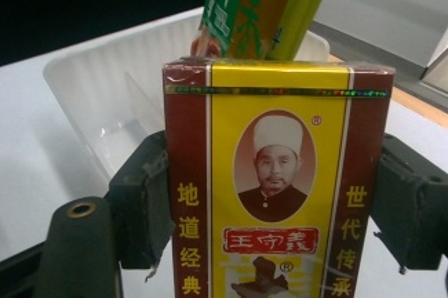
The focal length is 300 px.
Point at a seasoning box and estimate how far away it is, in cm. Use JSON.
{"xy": [276, 123], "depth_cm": 7.8}
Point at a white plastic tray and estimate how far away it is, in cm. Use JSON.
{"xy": [104, 80], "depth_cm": 28.9}
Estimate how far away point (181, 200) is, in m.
0.084
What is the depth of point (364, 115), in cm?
7.8
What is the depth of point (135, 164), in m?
0.075
